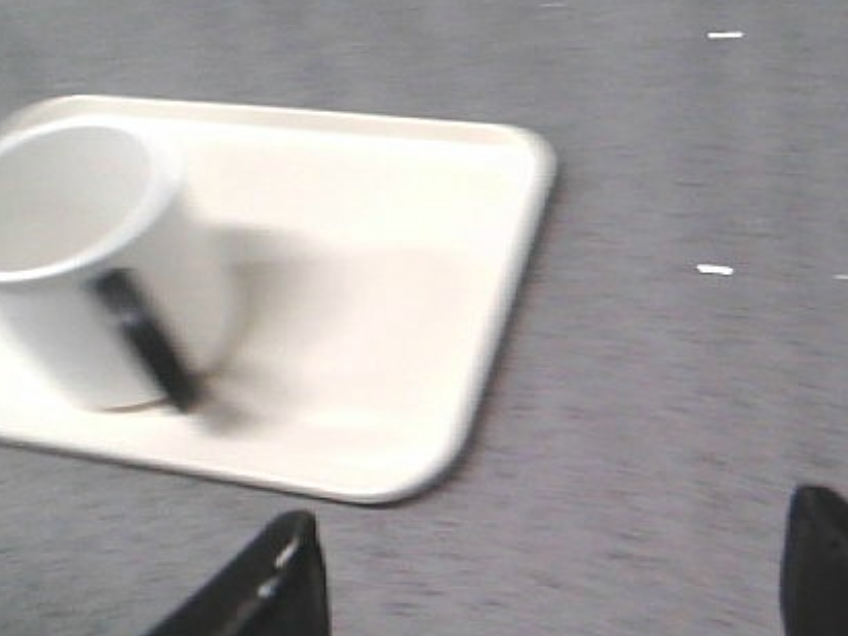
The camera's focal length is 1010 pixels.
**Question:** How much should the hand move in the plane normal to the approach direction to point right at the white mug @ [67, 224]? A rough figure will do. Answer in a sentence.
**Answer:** It's 200 millimetres to the left and 48 millimetres down in the gripper's frame.

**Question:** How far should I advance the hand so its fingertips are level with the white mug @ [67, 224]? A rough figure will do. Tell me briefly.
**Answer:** Around 310 millimetres forward.

